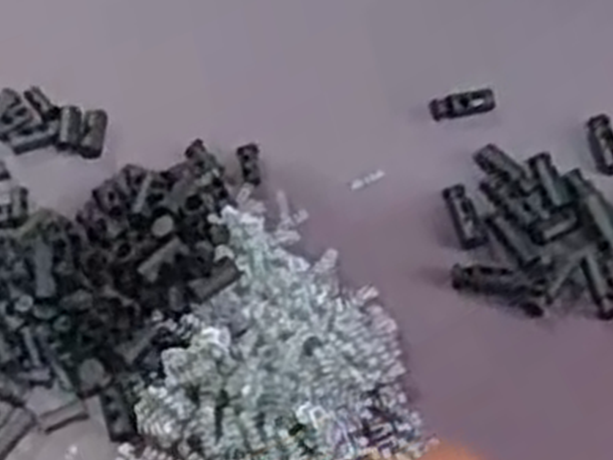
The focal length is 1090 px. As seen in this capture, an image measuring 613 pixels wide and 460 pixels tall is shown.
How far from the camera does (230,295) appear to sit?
1.224 ft

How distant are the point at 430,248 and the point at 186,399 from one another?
11.4 centimetres

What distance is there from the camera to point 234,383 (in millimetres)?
357

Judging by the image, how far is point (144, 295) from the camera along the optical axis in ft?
1.213

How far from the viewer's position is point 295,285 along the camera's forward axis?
1.250ft

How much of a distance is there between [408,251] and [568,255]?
0.058 meters

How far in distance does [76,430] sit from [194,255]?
0.233ft

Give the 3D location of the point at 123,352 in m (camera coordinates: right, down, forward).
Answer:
(-0.061, 0.041, 0.359)

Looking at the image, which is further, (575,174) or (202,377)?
(575,174)

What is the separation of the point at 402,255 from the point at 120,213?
0.107 meters

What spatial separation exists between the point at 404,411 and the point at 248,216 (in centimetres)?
9.0

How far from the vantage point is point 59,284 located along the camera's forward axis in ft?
1.206

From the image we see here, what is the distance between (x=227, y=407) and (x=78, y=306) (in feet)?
0.200

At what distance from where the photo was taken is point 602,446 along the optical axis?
412mm

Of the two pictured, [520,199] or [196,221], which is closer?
[196,221]

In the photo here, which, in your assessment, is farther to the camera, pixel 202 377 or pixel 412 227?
pixel 412 227

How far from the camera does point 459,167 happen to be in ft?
1.433

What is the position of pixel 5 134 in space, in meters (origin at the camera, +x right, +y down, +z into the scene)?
(-0.116, -0.037, 0.416)

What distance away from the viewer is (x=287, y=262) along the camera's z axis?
0.389 metres

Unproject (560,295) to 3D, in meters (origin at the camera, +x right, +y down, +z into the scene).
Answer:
(0.091, 0.024, 0.405)

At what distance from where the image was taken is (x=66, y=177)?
16.13 inches
